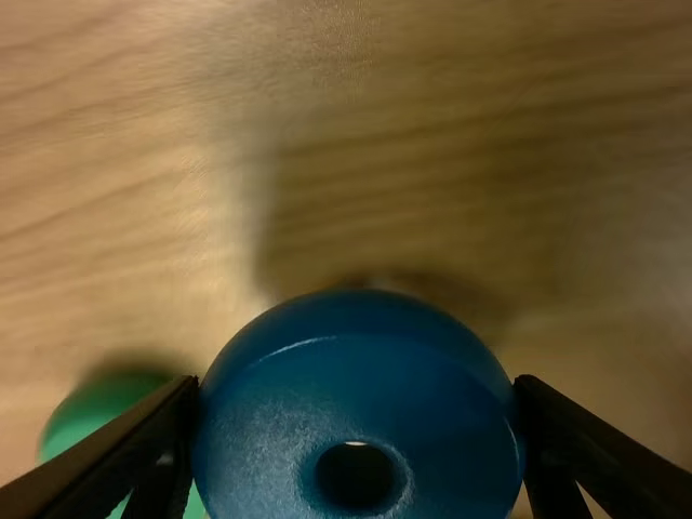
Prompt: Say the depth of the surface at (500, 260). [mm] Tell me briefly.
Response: Maybe 109 mm.

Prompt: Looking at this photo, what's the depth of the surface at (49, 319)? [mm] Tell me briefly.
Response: Approximately 124 mm.

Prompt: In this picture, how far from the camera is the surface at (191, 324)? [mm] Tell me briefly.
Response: Roughly 123 mm from the viewpoint.

